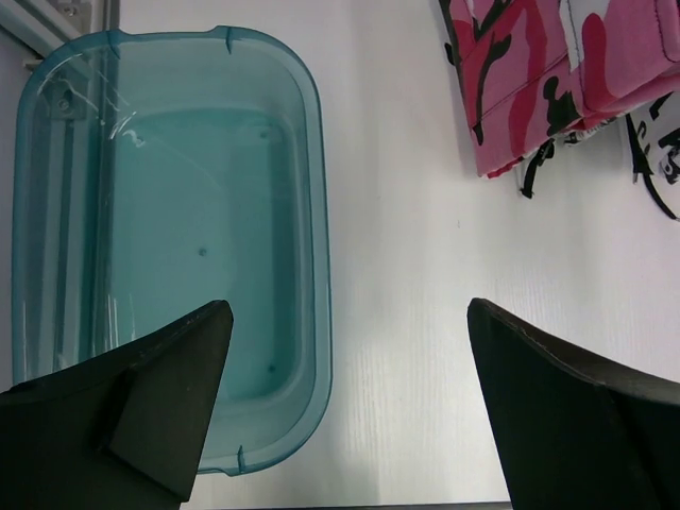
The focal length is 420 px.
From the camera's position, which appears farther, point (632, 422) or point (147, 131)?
point (147, 131)

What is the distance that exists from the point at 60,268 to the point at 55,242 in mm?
24

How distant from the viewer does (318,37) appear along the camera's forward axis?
437 millimetres

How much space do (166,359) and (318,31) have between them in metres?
0.430

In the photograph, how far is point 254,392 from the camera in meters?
0.403

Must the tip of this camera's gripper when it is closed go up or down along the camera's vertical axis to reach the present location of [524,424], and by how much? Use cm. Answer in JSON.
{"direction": "down", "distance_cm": 2.3}

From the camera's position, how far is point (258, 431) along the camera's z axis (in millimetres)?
351

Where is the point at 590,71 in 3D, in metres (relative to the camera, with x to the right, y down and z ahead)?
(0.146, -0.110, 0.245)

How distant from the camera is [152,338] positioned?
10.6cm

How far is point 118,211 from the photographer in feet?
1.366

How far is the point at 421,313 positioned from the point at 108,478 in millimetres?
360

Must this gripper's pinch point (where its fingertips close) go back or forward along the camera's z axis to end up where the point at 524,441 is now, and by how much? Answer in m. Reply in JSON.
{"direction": "back", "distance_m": 0.048}

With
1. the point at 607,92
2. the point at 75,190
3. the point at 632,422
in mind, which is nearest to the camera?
the point at 632,422

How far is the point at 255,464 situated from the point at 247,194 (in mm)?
247

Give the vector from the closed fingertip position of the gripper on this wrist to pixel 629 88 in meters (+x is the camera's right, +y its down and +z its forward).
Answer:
(0.152, -0.109, 0.071)

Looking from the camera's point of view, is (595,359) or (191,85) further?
(191,85)

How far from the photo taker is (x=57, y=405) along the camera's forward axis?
63 millimetres

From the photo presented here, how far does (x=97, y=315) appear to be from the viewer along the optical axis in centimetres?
39.9

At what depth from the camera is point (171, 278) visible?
412 mm

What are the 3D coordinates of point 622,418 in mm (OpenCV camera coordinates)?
(43, 25, 64)

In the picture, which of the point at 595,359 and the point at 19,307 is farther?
the point at 19,307

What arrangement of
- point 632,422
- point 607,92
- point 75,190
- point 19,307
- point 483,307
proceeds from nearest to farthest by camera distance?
point 632,422 → point 483,307 → point 607,92 → point 19,307 → point 75,190

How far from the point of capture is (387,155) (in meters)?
0.428

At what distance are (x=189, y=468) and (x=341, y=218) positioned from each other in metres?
0.327

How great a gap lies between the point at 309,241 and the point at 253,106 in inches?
6.70

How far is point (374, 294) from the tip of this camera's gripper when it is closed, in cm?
26.9

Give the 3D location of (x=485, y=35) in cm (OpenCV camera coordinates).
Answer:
(12.3, -19.4, 36.2)
